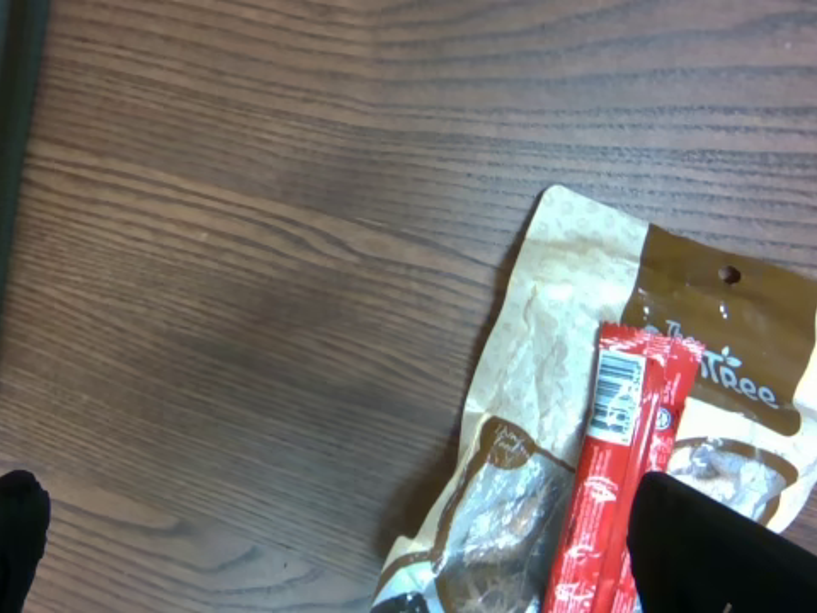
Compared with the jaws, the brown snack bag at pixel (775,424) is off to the right.
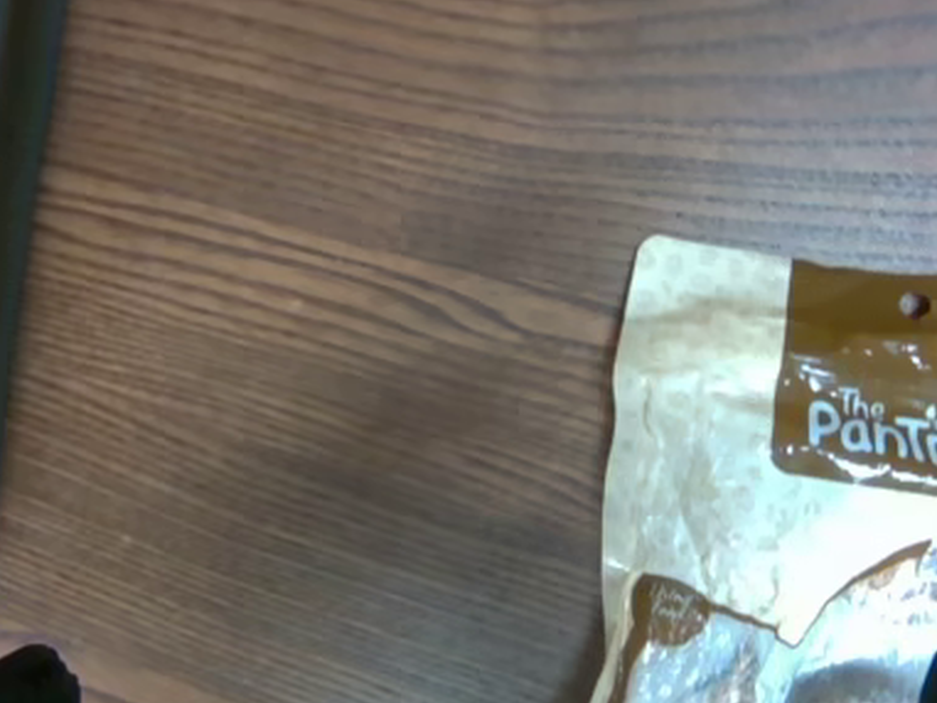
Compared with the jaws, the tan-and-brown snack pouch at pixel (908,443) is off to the right.
